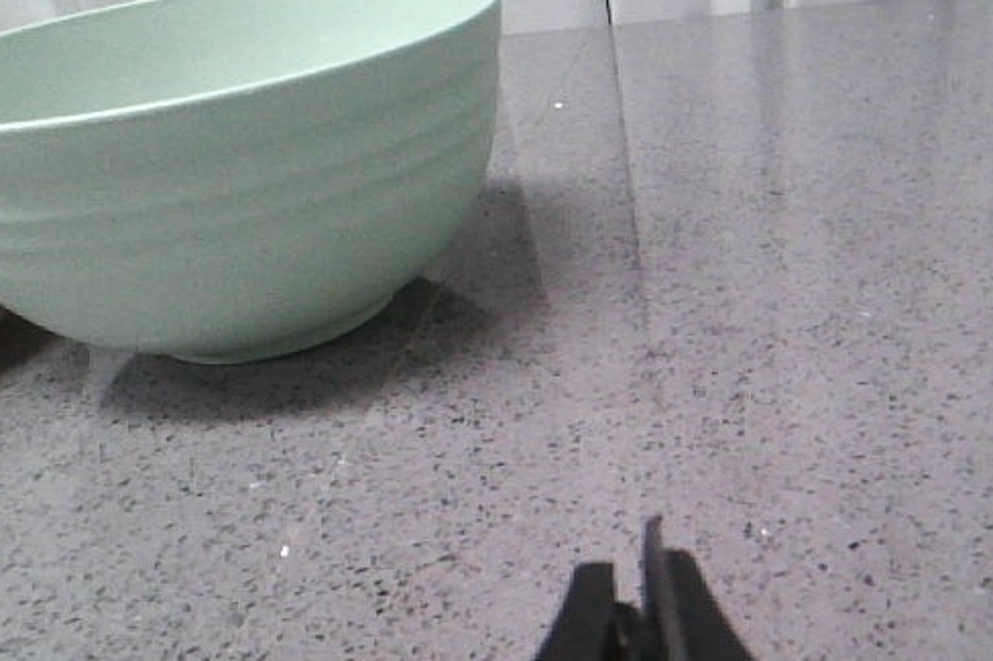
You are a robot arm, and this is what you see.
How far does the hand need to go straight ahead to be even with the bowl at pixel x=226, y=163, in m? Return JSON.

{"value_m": 0.15}

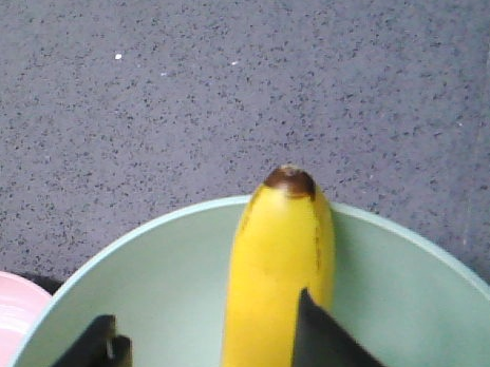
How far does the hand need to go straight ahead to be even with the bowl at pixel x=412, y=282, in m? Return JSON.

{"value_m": 0.07}

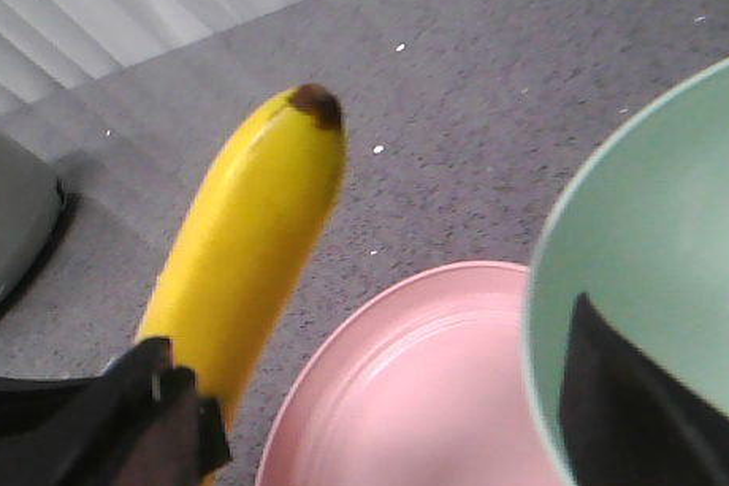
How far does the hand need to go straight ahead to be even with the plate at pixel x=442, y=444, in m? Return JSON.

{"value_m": 0.20}

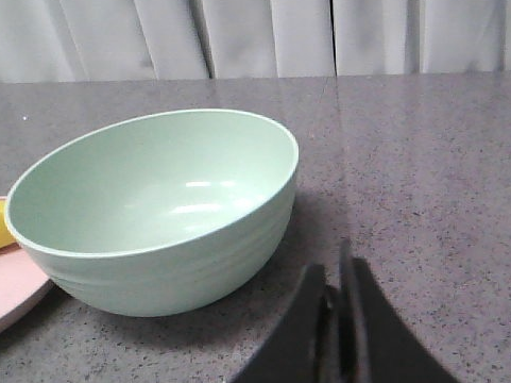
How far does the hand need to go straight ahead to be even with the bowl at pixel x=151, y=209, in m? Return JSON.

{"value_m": 0.31}

